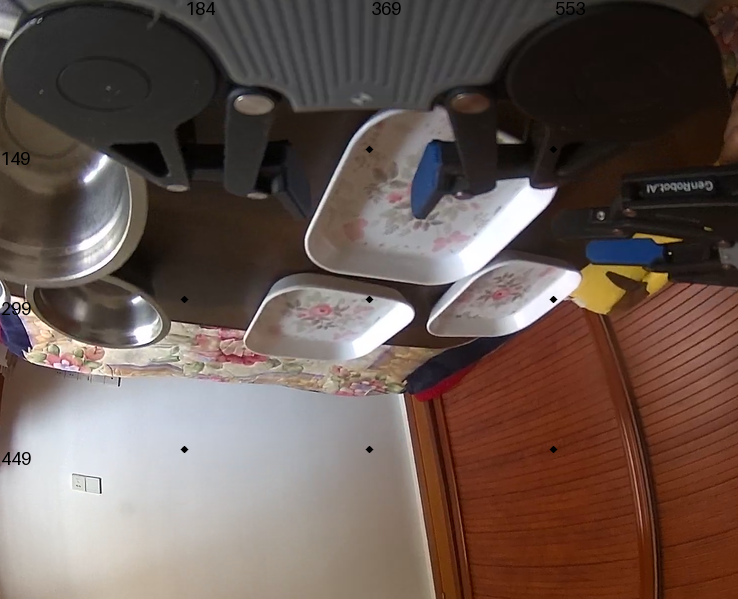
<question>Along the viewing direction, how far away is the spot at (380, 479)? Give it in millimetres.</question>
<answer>2048 millimetres</answer>
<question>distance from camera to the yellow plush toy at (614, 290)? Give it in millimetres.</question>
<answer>557 millimetres</answer>
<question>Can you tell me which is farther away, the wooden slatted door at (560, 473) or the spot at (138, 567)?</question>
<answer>the spot at (138, 567)</answer>
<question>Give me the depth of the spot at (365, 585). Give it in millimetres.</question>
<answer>1648 millimetres</answer>
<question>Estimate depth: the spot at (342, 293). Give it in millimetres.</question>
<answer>324 millimetres</answer>
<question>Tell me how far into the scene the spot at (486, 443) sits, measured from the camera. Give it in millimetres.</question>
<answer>1054 millimetres</answer>
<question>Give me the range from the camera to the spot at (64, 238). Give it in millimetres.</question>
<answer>162 millimetres</answer>
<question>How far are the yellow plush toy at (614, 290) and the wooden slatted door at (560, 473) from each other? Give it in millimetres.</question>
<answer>526 millimetres</answer>
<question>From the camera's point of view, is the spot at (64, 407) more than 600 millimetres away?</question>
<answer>yes</answer>
